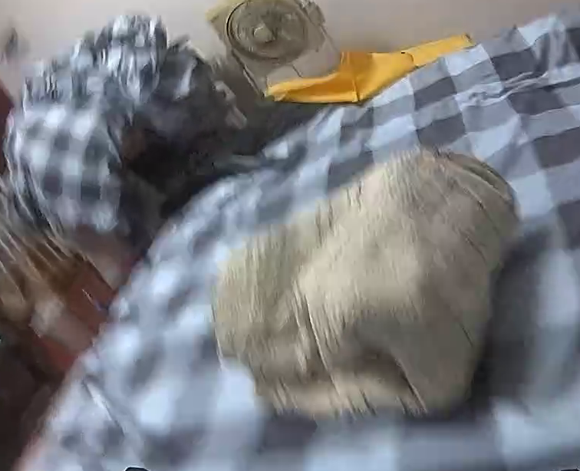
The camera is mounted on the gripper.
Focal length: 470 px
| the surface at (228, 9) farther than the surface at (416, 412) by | 1456 mm |
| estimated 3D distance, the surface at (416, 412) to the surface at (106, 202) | 1433 mm |
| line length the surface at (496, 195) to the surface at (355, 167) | 335 mm |
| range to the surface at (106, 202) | 1500 mm |
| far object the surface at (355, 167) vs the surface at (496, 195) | the surface at (355, 167) |
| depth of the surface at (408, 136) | 599 mm |
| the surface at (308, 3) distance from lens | 1669 mm |
